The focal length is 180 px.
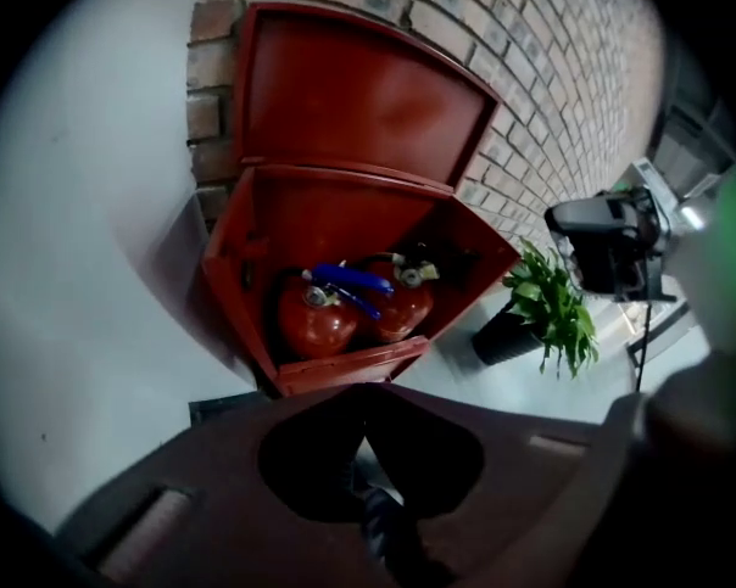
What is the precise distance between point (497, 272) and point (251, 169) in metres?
0.353

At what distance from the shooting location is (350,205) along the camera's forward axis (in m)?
0.271

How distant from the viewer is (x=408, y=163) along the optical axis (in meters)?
0.253

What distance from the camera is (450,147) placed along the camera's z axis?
0.813 feet

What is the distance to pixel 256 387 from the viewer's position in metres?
0.387

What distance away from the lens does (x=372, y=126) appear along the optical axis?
0.642 feet

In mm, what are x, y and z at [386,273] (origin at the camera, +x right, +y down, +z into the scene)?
(32, -35, 305)

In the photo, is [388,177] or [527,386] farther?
[527,386]

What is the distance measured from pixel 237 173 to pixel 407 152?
0.813 ft

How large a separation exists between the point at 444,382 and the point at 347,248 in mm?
715

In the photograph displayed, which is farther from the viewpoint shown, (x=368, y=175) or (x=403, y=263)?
(x=403, y=263)

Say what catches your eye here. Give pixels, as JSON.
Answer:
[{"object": "brick wall", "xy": [561, 100]}]

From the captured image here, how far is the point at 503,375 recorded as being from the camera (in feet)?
2.780

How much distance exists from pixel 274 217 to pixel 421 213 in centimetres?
25.6

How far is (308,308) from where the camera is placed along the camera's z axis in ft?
0.829

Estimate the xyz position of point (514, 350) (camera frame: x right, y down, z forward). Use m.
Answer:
(0.648, 0.246, 0.668)

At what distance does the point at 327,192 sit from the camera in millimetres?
243

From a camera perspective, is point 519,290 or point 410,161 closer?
point 410,161
